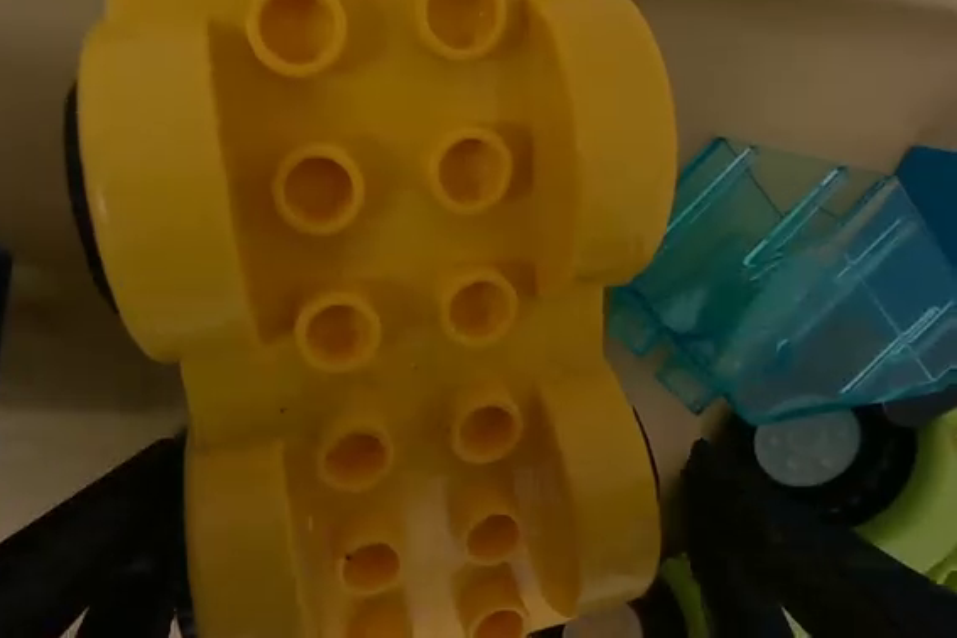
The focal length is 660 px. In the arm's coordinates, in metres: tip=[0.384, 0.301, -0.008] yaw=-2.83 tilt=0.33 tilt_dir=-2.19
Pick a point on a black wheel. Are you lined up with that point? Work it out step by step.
Black wheel: pixel (811, 449)
Spot straight below the gripper: (434, 478)
Gap right in the image ≈ 0.057 m
Gap up in the image ≈ 0.001 m
Image right, in the arm's axes = (cos(yaw), sin(yaw)) = (cos(-2.83), sin(-2.83)) = (-0.952, -0.307)
Image up, in the arm's axes = (-sin(yaw), cos(yaw)) = (0.307, -0.952)
Move = gap right × image right + gap up × image up = 0.057 × (-0.952, -0.307) + 0.001 × (0.307, -0.952) = (-0.054, -0.018) m
Target = tip + move = (0.384, 0.301) + (-0.054, -0.018) = (0.330, 0.283) m
Length of the move = √((-0.054)² + (-0.018)²) = 0.057 m
Lined up (within 0.02 m)? 0.057 ≥ 0.02, so no
